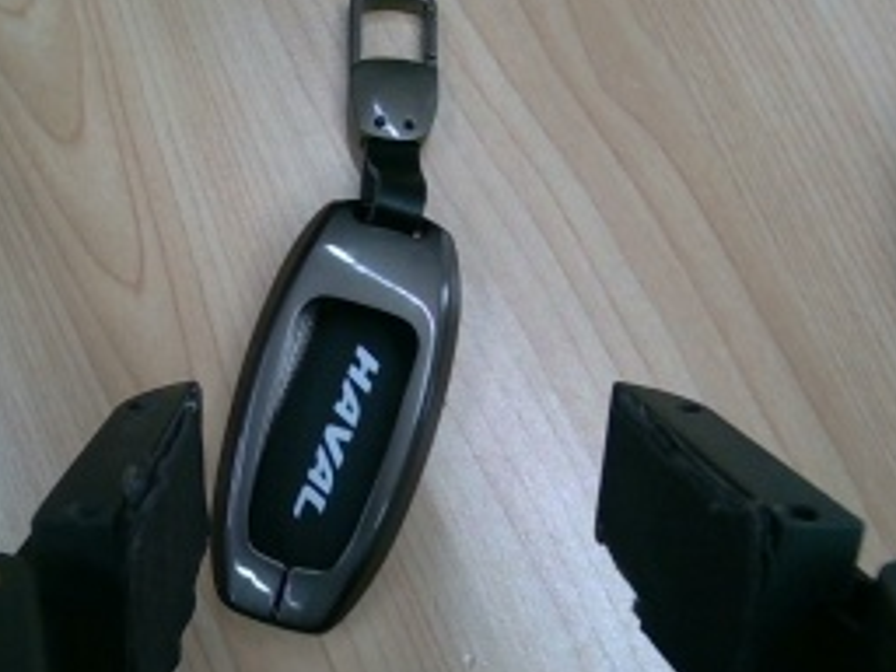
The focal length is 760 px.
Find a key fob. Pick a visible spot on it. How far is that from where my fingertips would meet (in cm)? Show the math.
Where the fingertips would meet: at (398, 439), depth ≈ 11.2 cm
Key fob: at (337, 407), depth ≈ 15.9 cm
Ahead = object depth - fingertip depth = 15.9 - 11.2 = 4.7 cm
Right of the fingertips ≈ -0.9 cm
Down from the fingertips ≈ -0.4 cm
Distance = √(ahead² + right² + down²) = √(4.7² + (-0.9)² + (-0.4)²) = 4.8 cm
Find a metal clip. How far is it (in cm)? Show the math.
Pixel: (393, 85)
Opposite edges: (351, 63), (435, 63)
Size in the image = 435 - 351 = 84 px
Real size ≈ 1.9 cm
Distance = focal length · real size / size in the image = 760 · 1.9 / 84 = 17.2 cm
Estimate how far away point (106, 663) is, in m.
0.070
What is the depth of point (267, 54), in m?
0.183
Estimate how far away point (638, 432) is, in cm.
8.5
